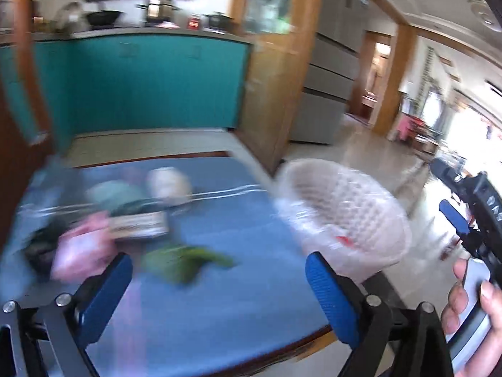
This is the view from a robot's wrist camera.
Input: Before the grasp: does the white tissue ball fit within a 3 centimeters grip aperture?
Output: no
